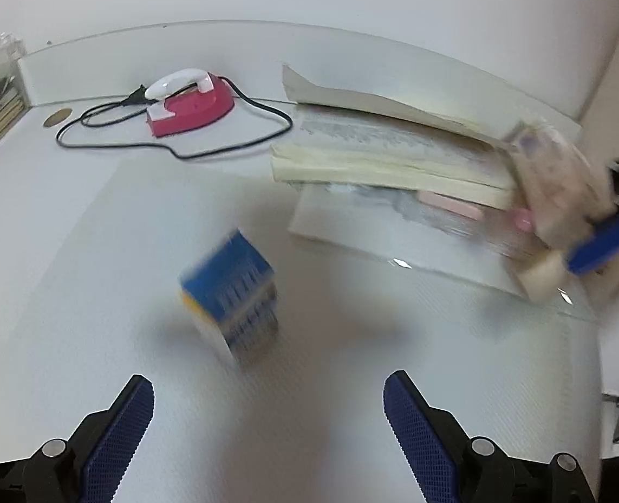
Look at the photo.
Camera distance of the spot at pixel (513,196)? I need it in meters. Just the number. 0.236
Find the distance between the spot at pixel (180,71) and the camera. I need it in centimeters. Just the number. 28.4
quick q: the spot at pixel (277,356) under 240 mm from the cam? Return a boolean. true
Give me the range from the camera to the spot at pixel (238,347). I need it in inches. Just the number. 6.3
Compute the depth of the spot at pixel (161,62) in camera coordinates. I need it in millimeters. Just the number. 326
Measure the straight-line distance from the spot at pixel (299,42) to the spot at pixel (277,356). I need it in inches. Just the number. 11.9
